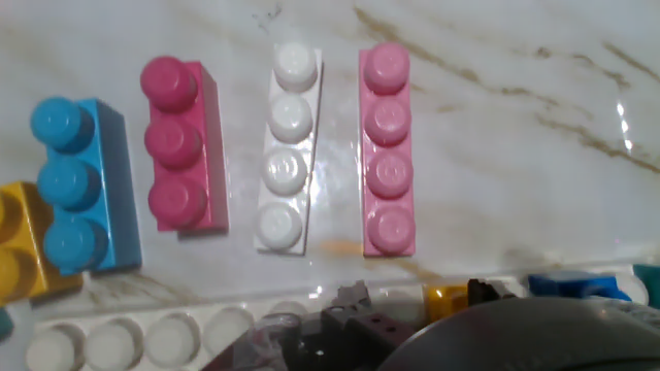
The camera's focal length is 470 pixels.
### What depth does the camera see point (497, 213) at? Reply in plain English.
The camera's distance to point (497, 213) comes out to 305 mm.

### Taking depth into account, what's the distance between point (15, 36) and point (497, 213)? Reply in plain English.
Going straight from point (15, 36) to point (497, 213) covers 338 mm.

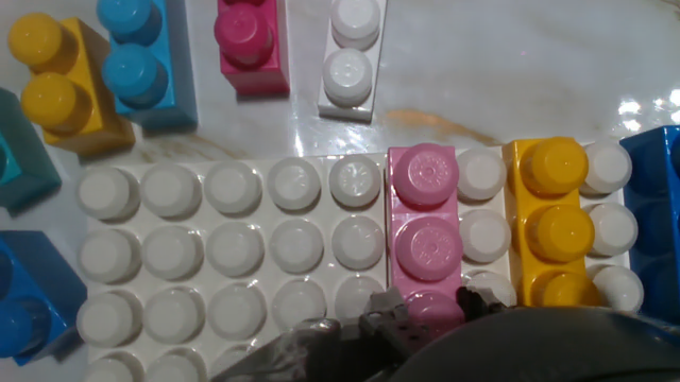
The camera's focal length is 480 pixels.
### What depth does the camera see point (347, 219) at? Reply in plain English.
The camera's distance to point (347, 219) comes out to 245 mm.

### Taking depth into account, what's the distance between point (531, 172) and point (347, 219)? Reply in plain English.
Going straight from point (531, 172) to point (347, 219) covers 93 mm.

